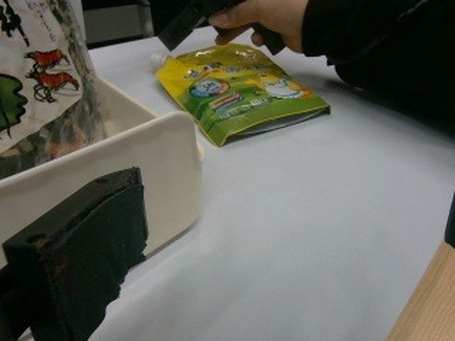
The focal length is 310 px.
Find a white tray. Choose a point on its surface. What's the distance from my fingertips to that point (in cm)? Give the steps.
Where the fingertips would meet: at (293, 191), depth ≈ 11.4 cm
White tray: at (151, 144), depth ≈ 13.6 cm
Forward = object depth − fingertip depth = 13.6 − 11.4 = 2.2 cm
Right of the fingertips ≈ -6.1 cm
Down from the fingertips ≈ -1.9 cm
Straight-line distance = √(forward² + right² + down²) = √(2.2² + (-6.1)² + (-1.9)²) = 6.8 cm
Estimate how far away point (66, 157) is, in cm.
11.1
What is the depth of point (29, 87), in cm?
16.5
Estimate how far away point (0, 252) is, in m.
0.103
